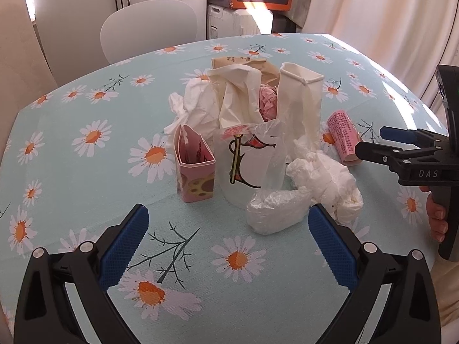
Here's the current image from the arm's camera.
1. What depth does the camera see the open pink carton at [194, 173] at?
about 13.0 cm
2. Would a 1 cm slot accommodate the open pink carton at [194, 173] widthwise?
nope
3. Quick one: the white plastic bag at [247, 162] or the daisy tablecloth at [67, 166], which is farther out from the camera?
the daisy tablecloth
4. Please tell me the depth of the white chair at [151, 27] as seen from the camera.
about 62.0 cm
